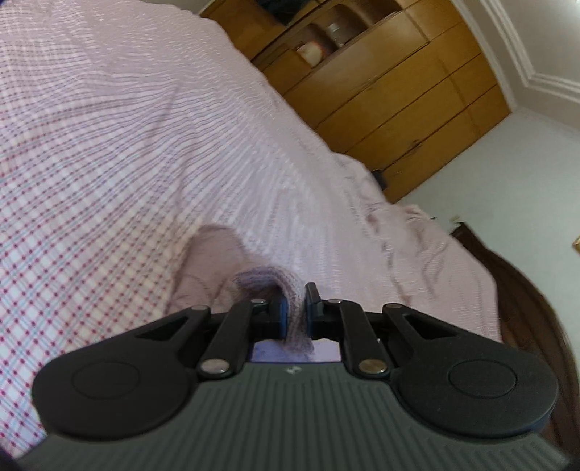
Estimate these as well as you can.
pixel (x=204, y=141) depth	1.0 feet
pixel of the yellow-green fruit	not in this picture
the checked bedspread at (x=109, y=152) depth estimate	0.5 feet
